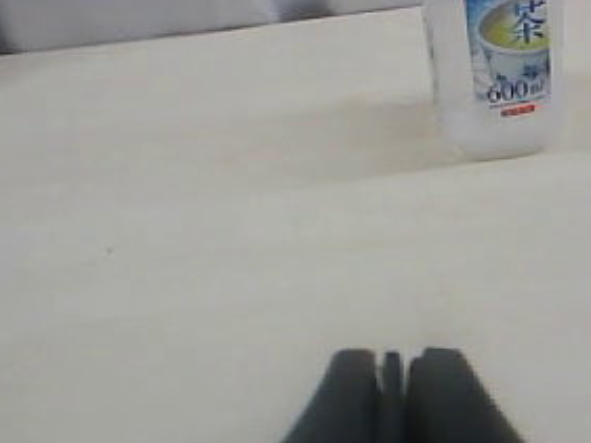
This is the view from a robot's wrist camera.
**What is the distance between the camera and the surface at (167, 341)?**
It's 42.9 centimetres away.

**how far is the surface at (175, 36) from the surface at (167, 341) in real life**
30.5 centimetres or so.

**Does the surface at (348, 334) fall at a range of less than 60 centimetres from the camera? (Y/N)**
Y.

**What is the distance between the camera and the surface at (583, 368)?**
Maybe 37.4 centimetres.

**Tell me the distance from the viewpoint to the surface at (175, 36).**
The depth is 68.3 centimetres.

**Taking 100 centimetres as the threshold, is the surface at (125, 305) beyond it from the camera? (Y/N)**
N.

